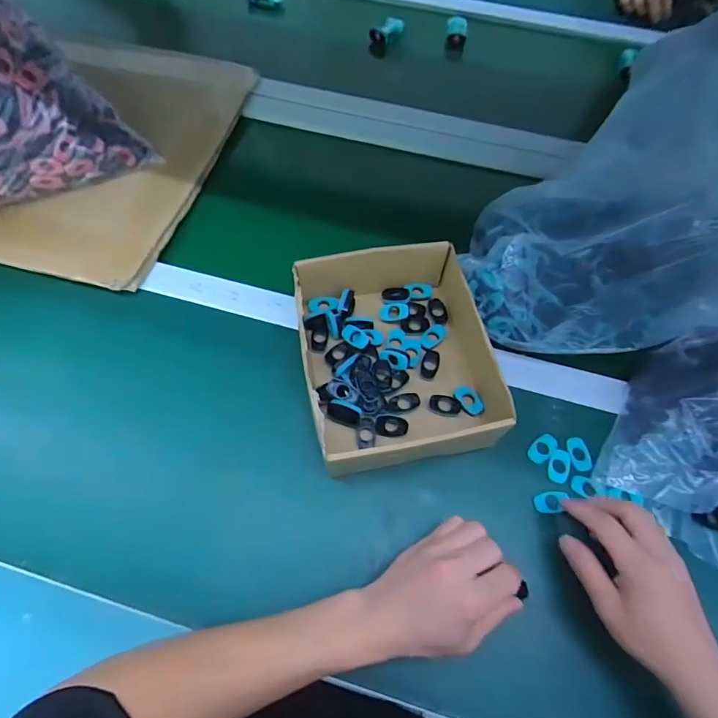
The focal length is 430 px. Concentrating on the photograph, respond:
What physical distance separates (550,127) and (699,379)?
55.1 centimetres

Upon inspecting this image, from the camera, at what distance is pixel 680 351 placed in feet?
1.49

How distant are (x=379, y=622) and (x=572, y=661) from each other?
0.20 m

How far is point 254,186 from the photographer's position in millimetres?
736

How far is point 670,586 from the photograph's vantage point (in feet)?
0.98

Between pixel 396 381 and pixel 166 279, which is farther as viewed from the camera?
pixel 166 279

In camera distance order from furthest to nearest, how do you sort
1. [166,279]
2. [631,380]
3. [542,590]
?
[166,279] → [631,380] → [542,590]

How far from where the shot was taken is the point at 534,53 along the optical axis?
75.6cm

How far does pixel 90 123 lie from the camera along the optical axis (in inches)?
20.72

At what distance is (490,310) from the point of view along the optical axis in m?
0.47

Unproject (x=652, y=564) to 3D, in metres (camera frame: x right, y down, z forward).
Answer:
(0.210, 0.147, 0.309)

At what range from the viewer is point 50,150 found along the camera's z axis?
510mm

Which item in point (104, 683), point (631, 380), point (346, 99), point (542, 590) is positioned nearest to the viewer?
point (104, 683)

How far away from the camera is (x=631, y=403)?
441mm

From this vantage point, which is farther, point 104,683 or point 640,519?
point 640,519

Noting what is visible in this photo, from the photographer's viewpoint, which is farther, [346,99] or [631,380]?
[346,99]

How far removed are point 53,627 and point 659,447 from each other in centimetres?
126.7

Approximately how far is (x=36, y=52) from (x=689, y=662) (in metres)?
0.82

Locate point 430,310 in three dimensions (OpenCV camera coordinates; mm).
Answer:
(81, -55, 494)

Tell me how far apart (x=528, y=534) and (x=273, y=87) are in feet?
2.33

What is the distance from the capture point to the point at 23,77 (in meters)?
0.47

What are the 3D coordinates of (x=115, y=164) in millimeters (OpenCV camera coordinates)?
(-320, -255, 570)

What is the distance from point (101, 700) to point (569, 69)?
0.98 m
